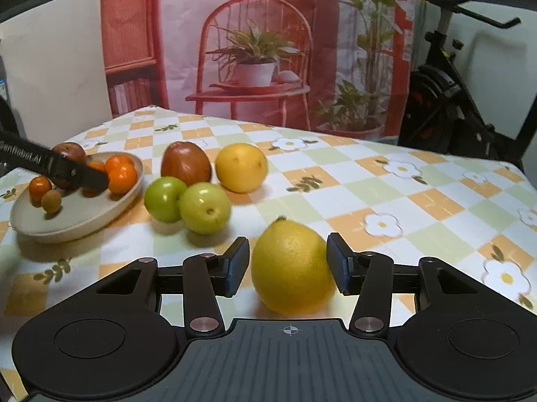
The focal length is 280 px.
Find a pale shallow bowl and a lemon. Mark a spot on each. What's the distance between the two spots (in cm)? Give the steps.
Pale shallow bowl: pixel (75, 216), depth ≈ 25.1 cm
Lemon: pixel (240, 166), depth ≈ 28.4 cm
Difference across the image ≈ 20.2 cm
Depth difference = 28.4 - 25.1 = 3.3 cm
Distance = √(difference across the image² + depth difference²) = √(20.2² + 3.3²) = 20.5 cm
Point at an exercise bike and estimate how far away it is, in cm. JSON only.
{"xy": [442, 120], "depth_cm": 111.0}
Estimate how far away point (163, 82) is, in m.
0.83
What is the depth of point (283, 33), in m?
0.90
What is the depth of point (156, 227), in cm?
25.6
